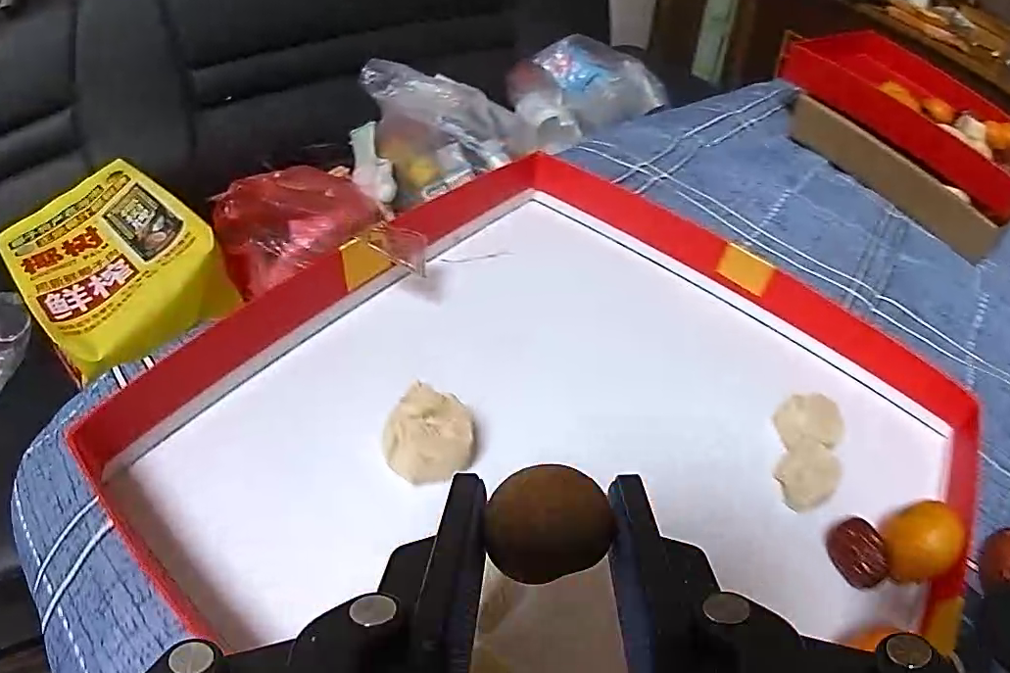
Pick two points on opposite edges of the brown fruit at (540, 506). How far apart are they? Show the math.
Real size ~ 2.1 cm
Edges: (526, 468), (565, 574)
Apparent size = sqrt((565 - 526)**2 + (574 - 468)**2) = 113 px
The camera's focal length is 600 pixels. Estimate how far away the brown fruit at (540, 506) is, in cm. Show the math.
Distance = focal length * real size / apparent size = 600 * 2.1 / 113 = 11.2 cm
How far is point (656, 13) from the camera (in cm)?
130.1
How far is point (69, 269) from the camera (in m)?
0.558
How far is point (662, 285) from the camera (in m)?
0.287
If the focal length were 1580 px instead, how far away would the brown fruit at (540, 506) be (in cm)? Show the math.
Distance = focal length * real size / apparent size = 1580 * 2.1 / 113 = 29.4 cm
